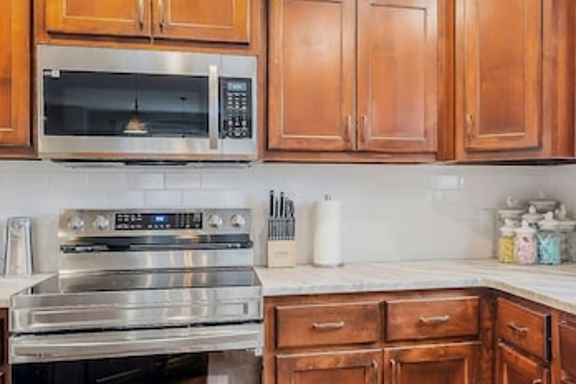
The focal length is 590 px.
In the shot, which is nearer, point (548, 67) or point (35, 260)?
point (548, 67)

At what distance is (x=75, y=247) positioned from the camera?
8.64ft

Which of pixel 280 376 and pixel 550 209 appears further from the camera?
pixel 550 209

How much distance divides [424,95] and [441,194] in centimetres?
59

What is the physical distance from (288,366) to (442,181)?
1.30 metres

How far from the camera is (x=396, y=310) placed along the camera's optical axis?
2.24 m

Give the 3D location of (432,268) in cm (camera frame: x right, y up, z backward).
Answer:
(66, -35, -258)

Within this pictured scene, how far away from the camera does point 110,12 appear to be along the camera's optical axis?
2.41m

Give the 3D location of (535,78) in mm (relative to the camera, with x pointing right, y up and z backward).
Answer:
(1032, 476, -2327)

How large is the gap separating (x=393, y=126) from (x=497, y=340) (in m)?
1.03

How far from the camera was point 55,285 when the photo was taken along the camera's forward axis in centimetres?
230

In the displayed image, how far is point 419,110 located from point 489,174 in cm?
65

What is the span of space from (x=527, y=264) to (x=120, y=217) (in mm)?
1862

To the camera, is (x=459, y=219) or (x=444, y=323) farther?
(x=459, y=219)

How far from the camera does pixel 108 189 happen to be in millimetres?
2756

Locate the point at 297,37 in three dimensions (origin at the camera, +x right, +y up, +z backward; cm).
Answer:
(5, 67, -255)

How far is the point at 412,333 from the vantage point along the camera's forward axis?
224 centimetres

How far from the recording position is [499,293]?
7.35ft

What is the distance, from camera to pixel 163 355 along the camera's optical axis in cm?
209

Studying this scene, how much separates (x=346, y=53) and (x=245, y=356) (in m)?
1.34

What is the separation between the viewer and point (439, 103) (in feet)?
8.62
